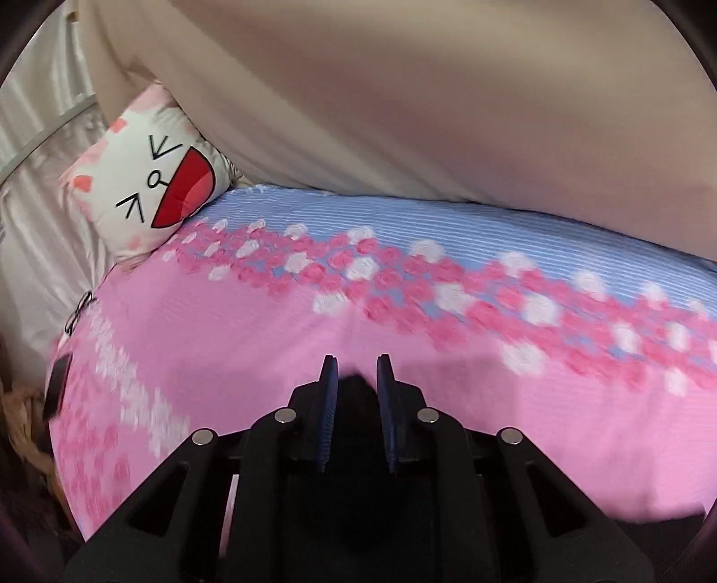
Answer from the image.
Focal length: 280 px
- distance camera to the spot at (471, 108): 18.0 cm.
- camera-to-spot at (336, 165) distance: 36.6 cm.
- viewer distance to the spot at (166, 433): 20.4 cm.
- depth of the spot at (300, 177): 42.7 cm.
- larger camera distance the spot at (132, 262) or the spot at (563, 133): The spot at (132, 262).
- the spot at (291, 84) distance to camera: 24.4 cm.
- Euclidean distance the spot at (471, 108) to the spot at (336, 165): 22.5 cm.
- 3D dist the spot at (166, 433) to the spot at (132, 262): 48.4 cm.
